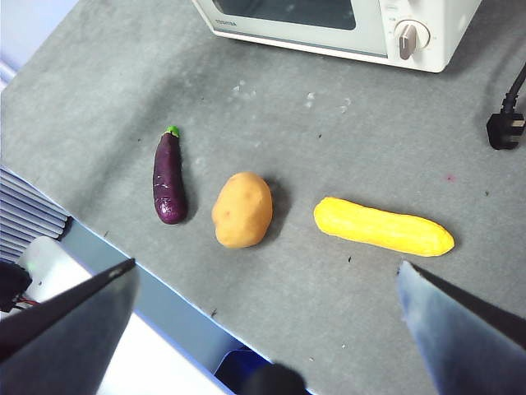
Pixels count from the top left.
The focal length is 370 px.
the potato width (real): 0.07 meters
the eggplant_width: 0.04 meters
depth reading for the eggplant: 0.48 meters
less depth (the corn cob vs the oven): The corn cob
